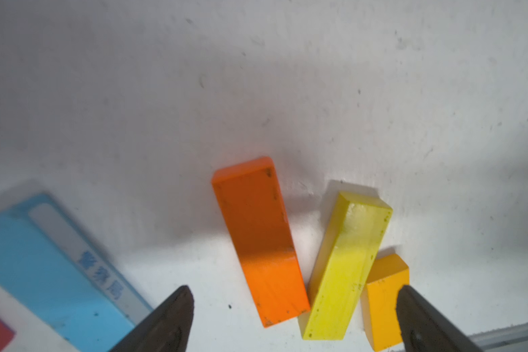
Is the yellow block at [347, 262] positioned to the left or right of the gripper in this frame?
=> right
Is the orange block at [256, 234] positioned to the left or right of the gripper in this frame?
=> left
Is the amber block at [384, 298] positioned to the left or right of the gripper in this frame?
=> right
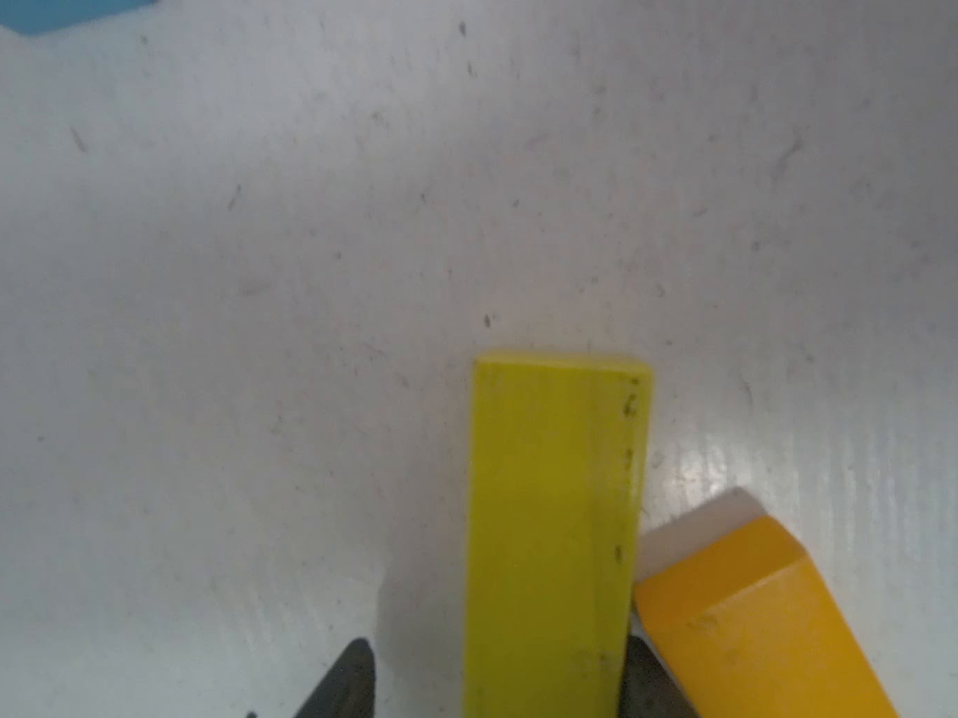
Is the amber block at [765, 641] positioned to the left or right of the gripper in this frame?
=> right
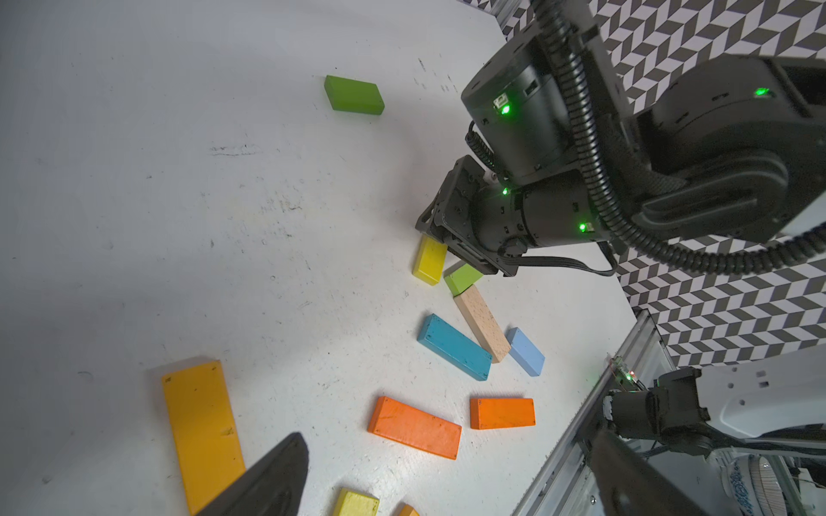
Is the orange blocks at [413, 427] positioned to the left or right of the gripper in this frame?
=> left
